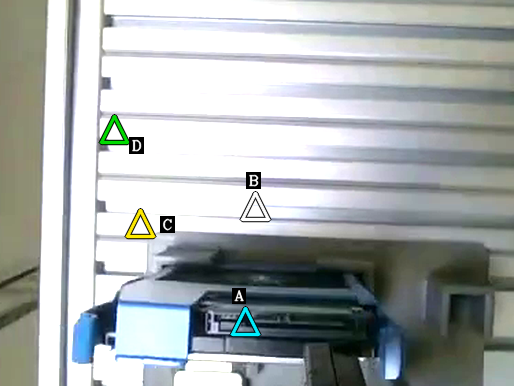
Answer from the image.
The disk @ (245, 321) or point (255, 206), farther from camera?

Point (255, 206)

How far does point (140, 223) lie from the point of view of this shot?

35.5 cm

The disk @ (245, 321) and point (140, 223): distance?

17.5 cm

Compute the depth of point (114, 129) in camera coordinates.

35.6 cm

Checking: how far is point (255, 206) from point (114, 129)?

10.4 cm

